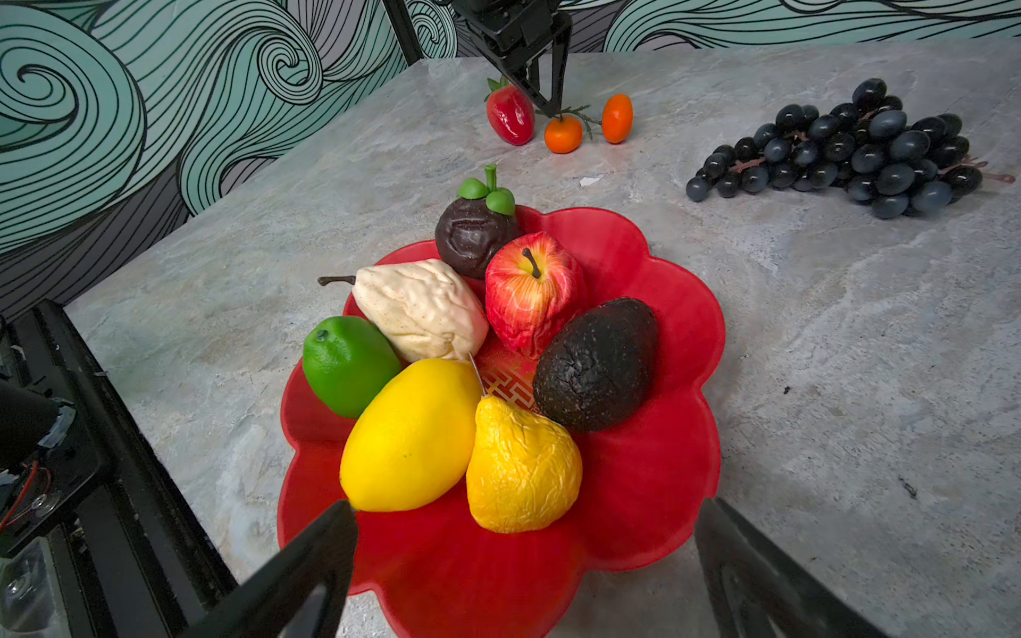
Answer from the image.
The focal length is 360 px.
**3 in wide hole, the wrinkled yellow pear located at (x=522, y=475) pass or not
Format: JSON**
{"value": true}

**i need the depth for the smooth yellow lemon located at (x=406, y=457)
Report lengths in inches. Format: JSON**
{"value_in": 6.7}

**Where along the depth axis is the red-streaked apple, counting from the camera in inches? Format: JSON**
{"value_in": 7.9}

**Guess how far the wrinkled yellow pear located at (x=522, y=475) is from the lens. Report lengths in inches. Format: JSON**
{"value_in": 6.2}

